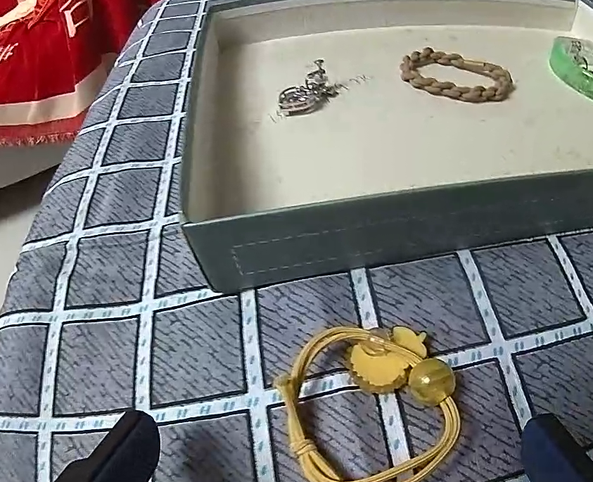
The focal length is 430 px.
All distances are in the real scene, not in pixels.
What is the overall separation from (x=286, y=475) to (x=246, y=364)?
0.124 ft

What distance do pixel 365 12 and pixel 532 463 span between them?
28.3 cm

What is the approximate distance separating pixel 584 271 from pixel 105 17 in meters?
0.860

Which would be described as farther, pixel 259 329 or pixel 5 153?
pixel 5 153

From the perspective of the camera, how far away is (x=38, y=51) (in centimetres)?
72.1

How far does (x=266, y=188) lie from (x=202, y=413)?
9.2cm

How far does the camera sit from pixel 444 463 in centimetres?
10.2

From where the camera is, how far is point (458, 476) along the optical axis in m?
0.099

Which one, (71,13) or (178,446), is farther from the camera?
(71,13)

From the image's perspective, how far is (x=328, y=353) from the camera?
0.423 feet

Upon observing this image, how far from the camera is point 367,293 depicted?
14.2 centimetres

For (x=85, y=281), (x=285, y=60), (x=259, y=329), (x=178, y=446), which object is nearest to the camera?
(x=178, y=446)

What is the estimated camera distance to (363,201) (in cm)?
12.3

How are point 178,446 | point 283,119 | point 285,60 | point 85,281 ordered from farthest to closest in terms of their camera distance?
point 285,60, point 283,119, point 85,281, point 178,446

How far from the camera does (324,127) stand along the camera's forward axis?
0.199m

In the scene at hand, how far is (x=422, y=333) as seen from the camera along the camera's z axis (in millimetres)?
125

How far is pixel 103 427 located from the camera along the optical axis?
0.123 m

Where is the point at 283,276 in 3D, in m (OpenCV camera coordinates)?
(-0.005, 0.012, 0.146)

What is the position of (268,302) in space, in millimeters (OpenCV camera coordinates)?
(-10, 21, 145)

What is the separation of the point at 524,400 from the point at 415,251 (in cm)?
6.2

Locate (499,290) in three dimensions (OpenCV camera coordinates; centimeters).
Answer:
(6.9, 1.6, 13.5)

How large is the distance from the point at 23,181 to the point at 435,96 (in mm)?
1331

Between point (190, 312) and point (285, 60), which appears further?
point (285, 60)
